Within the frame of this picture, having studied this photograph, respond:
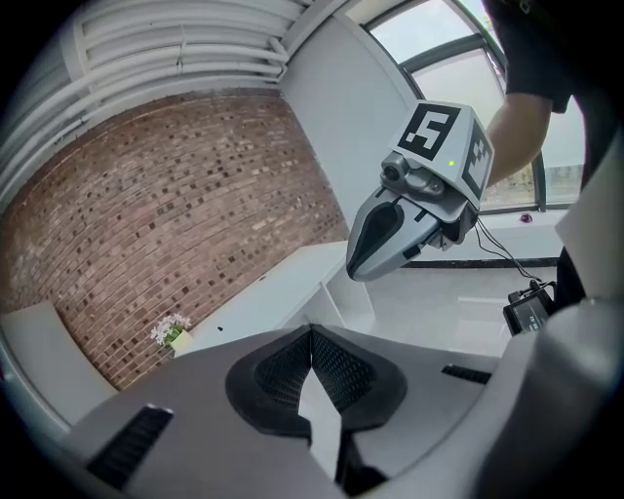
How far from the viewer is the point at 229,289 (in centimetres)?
99.4

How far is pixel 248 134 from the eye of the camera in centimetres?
108.5

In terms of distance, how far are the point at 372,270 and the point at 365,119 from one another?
159.3 centimetres

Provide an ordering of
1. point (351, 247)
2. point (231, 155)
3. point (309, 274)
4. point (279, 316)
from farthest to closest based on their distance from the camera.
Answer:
point (231, 155) > point (309, 274) > point (279, 316) > point (351, 247)

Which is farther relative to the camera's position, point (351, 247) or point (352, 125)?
point (352, 125)

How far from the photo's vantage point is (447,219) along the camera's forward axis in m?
0.097

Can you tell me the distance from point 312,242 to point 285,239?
0.311m

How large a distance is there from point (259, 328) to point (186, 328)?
701 mm

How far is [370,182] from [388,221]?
4.884ft

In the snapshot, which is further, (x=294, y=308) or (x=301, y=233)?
(x=301, y=233)

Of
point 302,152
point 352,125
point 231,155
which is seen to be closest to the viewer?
point 231,155

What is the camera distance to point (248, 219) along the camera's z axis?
110.4 centimetres

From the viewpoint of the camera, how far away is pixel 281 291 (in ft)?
2.592

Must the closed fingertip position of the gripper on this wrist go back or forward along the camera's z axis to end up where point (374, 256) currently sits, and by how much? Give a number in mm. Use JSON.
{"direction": "forward", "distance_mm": 33}

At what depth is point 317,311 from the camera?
103.7 cm

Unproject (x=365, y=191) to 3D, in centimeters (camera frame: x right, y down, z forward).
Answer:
(57.7, -64.2, 147.2)

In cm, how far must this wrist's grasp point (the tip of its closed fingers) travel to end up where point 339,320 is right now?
87.0

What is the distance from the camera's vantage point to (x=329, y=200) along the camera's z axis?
65.98 inches

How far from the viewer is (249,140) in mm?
1095

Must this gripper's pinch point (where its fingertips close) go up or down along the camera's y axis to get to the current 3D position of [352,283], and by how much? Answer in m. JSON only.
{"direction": "down", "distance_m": 0.189}

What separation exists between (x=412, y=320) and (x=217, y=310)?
4.816ft

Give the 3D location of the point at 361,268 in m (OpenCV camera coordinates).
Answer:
(0.053, 0.018, 0.151)

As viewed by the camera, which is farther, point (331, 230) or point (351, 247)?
point (331, 230)

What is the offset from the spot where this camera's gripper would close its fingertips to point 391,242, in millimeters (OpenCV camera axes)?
(70, -62, 23)

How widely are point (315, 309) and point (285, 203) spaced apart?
0.953 metres

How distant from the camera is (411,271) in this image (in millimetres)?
1458

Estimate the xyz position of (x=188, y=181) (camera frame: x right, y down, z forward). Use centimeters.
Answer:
(-87.9, -49.9, 82.3)
